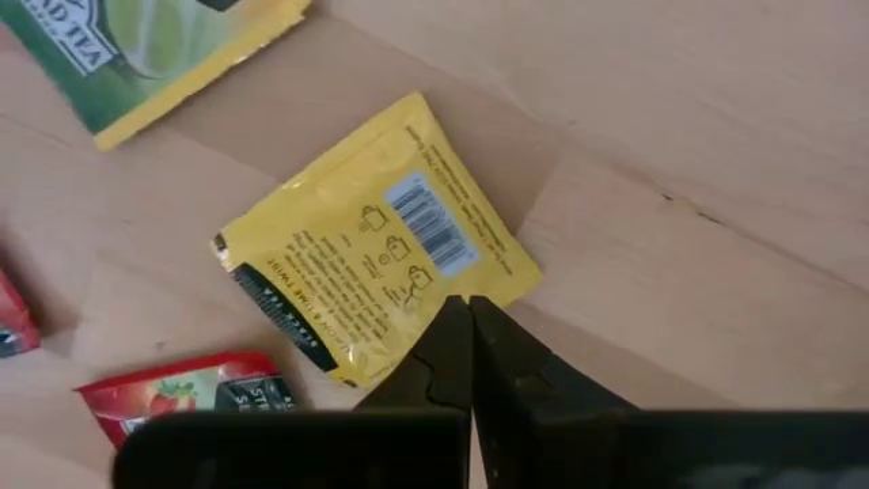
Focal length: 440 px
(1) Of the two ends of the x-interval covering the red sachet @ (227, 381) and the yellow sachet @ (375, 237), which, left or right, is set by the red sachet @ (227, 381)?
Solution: Left.
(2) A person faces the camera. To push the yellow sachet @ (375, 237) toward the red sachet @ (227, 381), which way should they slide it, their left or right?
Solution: Right.
